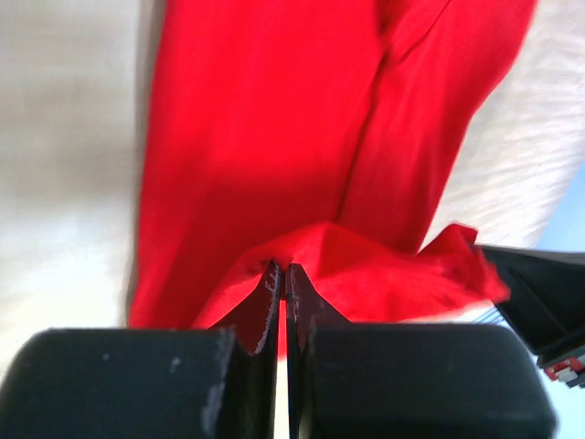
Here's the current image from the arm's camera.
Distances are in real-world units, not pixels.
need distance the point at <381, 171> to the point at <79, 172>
about 17.1 cm
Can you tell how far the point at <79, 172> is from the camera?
about 13.9 cm
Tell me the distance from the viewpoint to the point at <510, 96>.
about 31.4 cm
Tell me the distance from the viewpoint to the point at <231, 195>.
about 17.9 cm
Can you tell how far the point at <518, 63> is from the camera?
about 29.5 cm
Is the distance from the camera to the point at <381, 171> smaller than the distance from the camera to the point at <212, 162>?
no
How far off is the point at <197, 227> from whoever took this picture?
about 17.8 cm
